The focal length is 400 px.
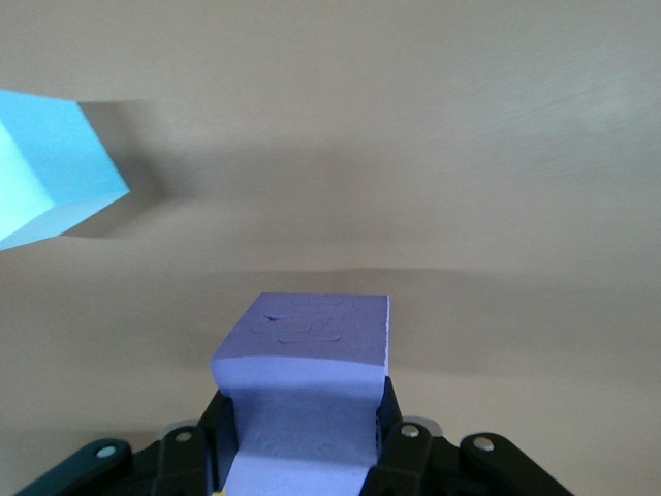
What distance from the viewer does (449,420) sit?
248 mm

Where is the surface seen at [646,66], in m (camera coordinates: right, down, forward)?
(0.150, -0.088, 0.190)

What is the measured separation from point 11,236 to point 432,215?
0.698ft

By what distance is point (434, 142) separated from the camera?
210mm

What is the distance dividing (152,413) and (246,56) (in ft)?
0.786

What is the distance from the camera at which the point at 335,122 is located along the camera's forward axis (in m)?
0.214

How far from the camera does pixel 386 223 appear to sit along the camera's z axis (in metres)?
0.224

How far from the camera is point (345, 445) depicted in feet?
0.422

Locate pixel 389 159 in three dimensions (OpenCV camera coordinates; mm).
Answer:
(31, -48, 215)

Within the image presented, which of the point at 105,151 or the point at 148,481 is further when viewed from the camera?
the point at 105,151

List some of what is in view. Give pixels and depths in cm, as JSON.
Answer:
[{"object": "purple block", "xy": [305, 362], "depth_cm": 12.2}]

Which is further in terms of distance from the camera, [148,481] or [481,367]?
[481,367]

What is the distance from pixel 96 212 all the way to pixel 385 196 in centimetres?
17.6

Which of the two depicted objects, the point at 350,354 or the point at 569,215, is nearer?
the point at 350,354

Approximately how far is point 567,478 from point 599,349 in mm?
90

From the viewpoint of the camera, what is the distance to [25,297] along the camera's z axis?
0.874ft

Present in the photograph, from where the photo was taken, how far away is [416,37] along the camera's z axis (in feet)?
0.653

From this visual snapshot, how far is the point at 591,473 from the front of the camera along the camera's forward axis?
24.5 centimetres
